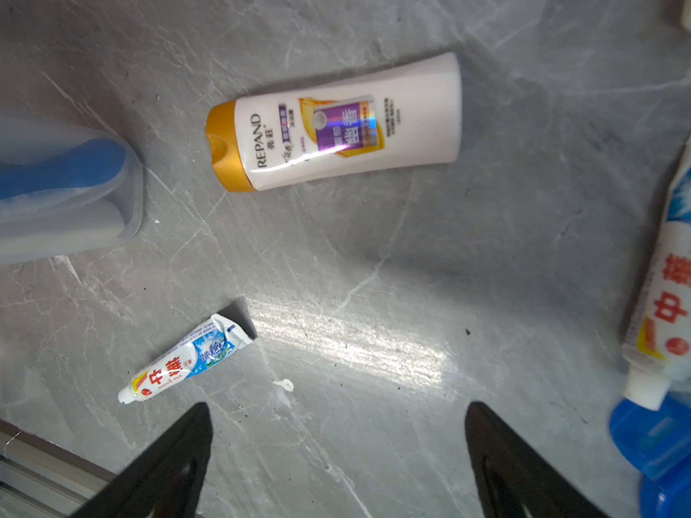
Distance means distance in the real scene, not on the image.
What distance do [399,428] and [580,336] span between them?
0.336ft

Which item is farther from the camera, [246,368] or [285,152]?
[246,368]

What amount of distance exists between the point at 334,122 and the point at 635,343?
15.3 cm

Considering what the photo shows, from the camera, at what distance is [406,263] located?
15.3 centimetres

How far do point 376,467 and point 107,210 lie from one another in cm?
21.3

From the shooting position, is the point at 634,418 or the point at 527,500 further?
the point at 634,418

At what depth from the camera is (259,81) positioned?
155 mm

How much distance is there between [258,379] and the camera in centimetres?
18.7

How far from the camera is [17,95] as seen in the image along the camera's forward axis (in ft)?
0.641

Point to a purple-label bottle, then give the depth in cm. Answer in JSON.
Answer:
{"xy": [337, 121], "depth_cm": 12.3}

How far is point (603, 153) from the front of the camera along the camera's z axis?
0.126 m

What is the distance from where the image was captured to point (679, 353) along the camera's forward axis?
0.377 feet

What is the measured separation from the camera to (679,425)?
132 mm

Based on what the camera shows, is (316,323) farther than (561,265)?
Yes

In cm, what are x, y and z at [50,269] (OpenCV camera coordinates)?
(-22.5, 0.7, 21.5)

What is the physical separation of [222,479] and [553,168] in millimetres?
270

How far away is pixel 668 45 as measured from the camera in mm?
116

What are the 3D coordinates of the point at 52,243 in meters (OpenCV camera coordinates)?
(-0.152, -0.007, 0.146)
